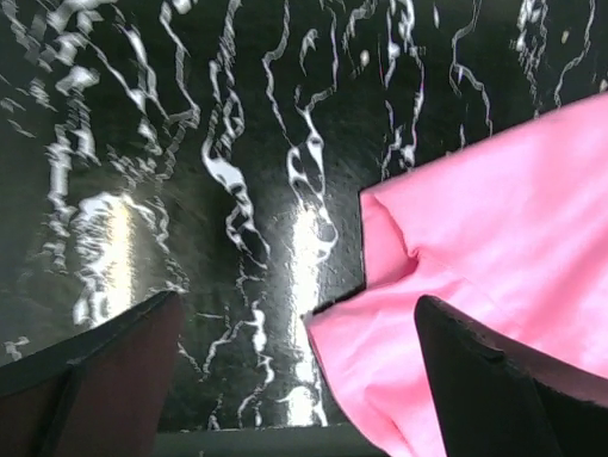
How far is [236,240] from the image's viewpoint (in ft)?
1.00

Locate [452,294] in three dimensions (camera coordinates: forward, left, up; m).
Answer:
(0.323, -0.104, -0.046)

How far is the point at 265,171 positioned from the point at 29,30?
16.1cm

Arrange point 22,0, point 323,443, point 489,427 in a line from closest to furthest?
point 489,427
point 22,0
point 323,443

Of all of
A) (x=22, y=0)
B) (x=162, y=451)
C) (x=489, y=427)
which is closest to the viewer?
(x=489, y=427)

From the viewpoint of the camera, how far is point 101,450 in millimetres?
92

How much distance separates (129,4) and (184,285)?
0.18m

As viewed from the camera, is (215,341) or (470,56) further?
(470,56)

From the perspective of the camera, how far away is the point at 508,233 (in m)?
0.34

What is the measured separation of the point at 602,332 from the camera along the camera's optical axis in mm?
331

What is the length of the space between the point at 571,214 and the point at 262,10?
0.27 metres

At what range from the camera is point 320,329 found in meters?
0.30

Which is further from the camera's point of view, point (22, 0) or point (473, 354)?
point (22, 0)

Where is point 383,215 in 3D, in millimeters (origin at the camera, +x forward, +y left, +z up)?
(318, -54, 9)

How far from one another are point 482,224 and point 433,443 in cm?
15.6

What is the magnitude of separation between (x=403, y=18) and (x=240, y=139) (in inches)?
5.44

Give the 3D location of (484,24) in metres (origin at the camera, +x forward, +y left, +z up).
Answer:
(0.330, -0.127, 0.143)

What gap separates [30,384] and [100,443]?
0.03 m

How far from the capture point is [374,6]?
0.31m

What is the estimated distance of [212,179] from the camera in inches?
11.83

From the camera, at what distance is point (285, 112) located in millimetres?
307

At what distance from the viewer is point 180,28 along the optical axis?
29.2cm

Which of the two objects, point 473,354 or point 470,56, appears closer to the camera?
point 473,354
